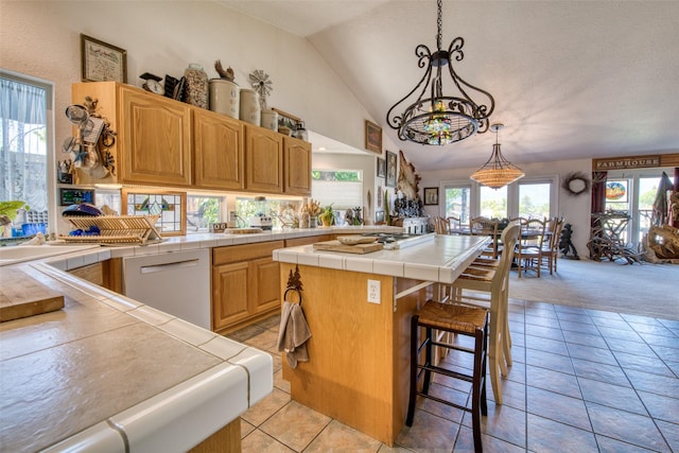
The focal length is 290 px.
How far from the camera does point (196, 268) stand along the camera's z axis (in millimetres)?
2348

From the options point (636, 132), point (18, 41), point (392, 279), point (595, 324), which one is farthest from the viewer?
point (636, 132)

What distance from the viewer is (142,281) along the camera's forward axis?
2021mm

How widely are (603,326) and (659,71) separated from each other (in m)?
3.43

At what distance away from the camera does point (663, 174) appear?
6.14 metres

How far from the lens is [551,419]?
5.37ft

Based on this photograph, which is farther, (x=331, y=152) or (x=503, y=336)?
(x=331, y=152)

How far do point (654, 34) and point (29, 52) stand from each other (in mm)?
5813

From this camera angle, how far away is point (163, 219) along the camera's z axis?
278 centimetres

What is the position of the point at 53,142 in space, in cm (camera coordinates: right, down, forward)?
(-200, -59, 207)

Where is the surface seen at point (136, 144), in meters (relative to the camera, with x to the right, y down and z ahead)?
(-1.50, -0.60, 2.18)

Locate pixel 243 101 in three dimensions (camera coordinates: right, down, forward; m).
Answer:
(-1.00, -1.30, 3.06)

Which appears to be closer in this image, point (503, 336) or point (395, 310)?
point (395, 310)

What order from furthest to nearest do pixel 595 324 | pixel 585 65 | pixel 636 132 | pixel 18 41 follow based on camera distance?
pixel 636 132 > pixel 585 65 > pixel 595 324 > pixel 18 41

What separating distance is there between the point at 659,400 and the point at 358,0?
14.0 ft

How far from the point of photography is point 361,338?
153 cm

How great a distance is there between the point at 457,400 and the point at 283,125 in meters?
3.32

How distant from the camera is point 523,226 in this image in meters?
5.66

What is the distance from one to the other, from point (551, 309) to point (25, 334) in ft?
14.0

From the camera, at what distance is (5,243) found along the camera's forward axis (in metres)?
1.72

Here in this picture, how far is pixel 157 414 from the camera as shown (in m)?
0.34

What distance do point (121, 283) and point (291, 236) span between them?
5.39 ft
